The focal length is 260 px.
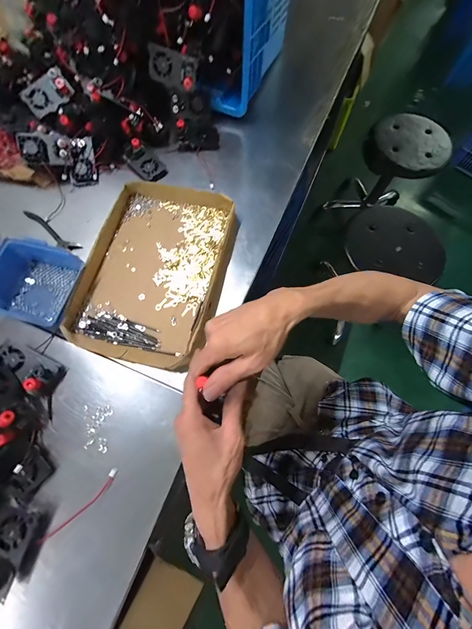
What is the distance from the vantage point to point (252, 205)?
52.2 centimetres

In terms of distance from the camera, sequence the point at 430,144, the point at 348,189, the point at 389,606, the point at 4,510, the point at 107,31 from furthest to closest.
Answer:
the point at 348,189 → the point at 430,144 → the point at 107,31 → the point at 4,510 → the point at 389,606

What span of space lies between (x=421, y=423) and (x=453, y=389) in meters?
0.050

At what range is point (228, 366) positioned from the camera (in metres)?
0.269

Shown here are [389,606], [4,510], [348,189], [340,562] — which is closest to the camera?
[389,606]

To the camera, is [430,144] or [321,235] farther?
[321,235]

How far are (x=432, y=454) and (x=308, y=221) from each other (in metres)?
1.449

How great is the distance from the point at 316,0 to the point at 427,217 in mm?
1101

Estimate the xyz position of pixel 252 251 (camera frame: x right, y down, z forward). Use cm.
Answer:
(3.1, -12.1, 49.4)

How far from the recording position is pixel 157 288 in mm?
462

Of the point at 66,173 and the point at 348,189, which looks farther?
the point at 348,189

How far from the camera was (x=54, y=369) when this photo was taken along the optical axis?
40.1 cm

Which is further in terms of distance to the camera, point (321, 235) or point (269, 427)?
point (321, 235)

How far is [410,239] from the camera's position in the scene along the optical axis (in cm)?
84.8

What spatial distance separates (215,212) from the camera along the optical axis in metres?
0.513

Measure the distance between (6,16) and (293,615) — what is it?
1.126m

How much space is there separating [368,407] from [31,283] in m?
0.662

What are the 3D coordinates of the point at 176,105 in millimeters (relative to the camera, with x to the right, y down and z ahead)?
(-135, -476, 589)

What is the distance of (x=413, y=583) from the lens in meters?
0.183

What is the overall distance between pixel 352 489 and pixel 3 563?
43.7cm

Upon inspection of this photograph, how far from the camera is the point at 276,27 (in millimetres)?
584

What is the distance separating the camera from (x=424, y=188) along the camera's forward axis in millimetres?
1482

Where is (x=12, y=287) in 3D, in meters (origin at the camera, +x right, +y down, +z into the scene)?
(-0.400, -0.049, 0.462)
